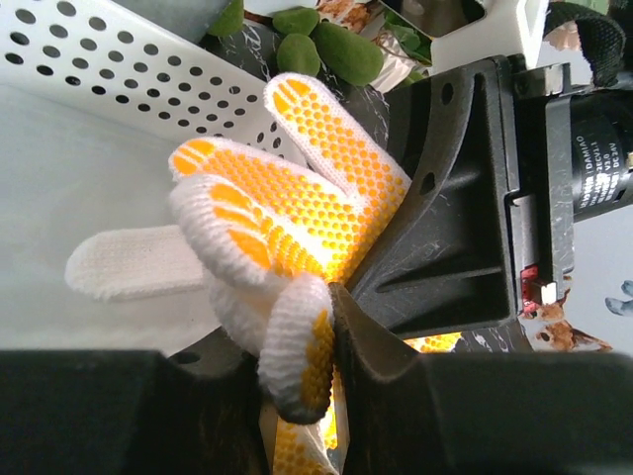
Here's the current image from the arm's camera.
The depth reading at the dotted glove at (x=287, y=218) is 5.6 inches.
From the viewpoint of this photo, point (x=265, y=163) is 5.5 inches away.
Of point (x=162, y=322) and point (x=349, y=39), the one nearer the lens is point (x=162, y=322).
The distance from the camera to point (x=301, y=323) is 3.5 inches.
